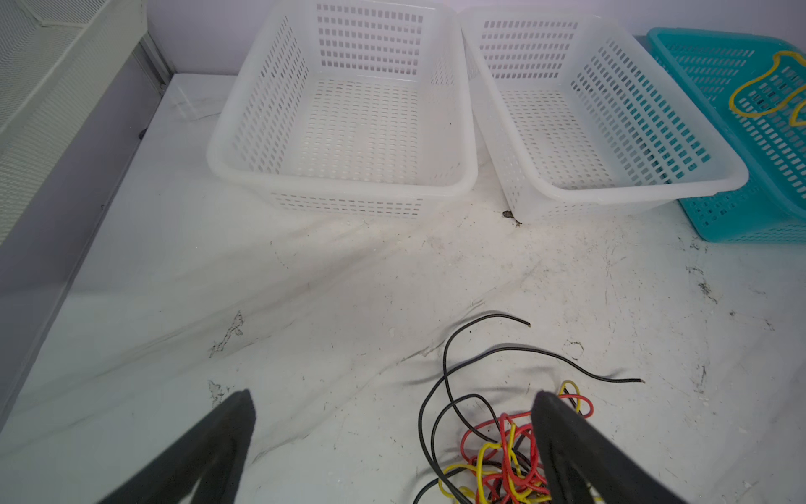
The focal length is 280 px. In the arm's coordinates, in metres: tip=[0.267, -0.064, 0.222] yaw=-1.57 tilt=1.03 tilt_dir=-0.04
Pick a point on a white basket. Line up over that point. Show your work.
White basket: pixel (345, 124)
Where the gripper would land: (379, 429)
Error right in the picture ≈ -0.060 m
Error up in the picture ≈ 0.378 m
Picture right, in the arm's axes = (cos(yaw), sin(yaw)) = (cos(-1.57), sin(-1.57)) = (0.001, -1.000)
Picture up, in the arm's axes = (-sin(yaw), cos(yaw)) = (1.000, 0.001)
Move = error right × picture right + error up × picture up = -0.060 × (0.001, -1.000) + 0.378 × (1.000, 0.001) = (0.378, 0.060) m
Target = tip + move = (0.267, -0.064) + (0.378, 0.060) = (0.645, -0.004) m
Length of the move = √(0.378² + 0.060²) = 0.383 m
Lined up before the move (within 0.02 m)? 0.383 ≥ 0.02, so no
